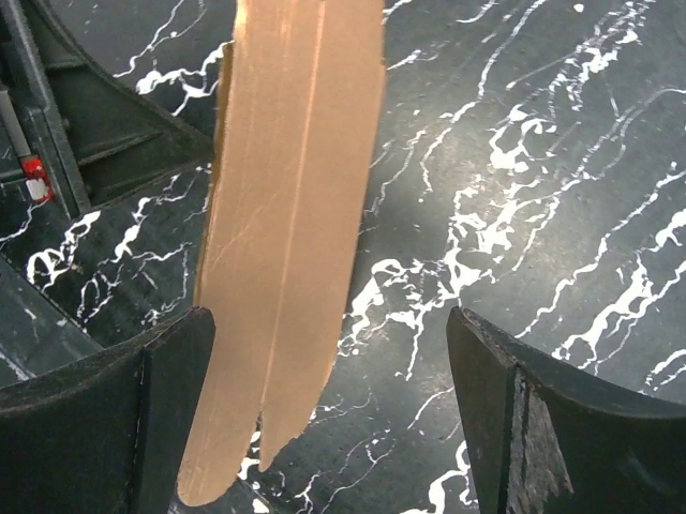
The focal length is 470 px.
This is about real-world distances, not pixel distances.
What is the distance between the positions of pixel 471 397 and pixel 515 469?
30 millimetres

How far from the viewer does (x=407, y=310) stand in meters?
0.334

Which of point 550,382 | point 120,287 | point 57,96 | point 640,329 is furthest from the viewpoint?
point 120,287

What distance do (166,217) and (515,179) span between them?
9.87 inches

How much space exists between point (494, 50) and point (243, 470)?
1.184 ft

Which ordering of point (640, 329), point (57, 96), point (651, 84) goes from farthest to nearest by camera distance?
point (640, 329) > point (651, 84) > point (57, 96)

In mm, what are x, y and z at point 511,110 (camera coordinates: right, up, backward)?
(111, 96, -304)

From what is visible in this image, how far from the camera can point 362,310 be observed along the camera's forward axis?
0.338 m

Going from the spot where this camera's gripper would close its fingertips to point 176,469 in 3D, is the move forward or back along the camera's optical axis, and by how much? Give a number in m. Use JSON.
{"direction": "back", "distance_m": 0.030}

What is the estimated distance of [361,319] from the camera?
1.113ft

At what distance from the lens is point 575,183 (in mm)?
306

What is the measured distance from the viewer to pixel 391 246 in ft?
1.078

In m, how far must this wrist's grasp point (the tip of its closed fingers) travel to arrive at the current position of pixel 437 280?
0.193

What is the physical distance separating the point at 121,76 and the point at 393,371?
29.1 cm

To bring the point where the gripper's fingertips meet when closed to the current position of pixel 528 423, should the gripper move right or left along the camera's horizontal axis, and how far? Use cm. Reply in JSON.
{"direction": "right", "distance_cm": 3.9}

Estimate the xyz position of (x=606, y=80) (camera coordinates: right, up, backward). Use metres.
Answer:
(0.169, 0.113, -0.294)

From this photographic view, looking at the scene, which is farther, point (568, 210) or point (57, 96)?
point (568, 210)

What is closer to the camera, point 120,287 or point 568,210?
point 568,210

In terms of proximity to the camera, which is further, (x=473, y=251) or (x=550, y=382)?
(x=473, y=251)

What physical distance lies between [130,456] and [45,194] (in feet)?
0.552

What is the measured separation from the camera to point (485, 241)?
1.047ft

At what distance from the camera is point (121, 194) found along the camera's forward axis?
23.1 cm

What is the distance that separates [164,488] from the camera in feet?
0.364

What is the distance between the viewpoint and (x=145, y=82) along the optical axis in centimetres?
33.5

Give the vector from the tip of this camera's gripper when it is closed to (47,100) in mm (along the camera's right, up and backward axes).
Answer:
(-112, 82, -37)

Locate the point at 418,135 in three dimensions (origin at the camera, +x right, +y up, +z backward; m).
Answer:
(0.051, 0.082, -0.315)
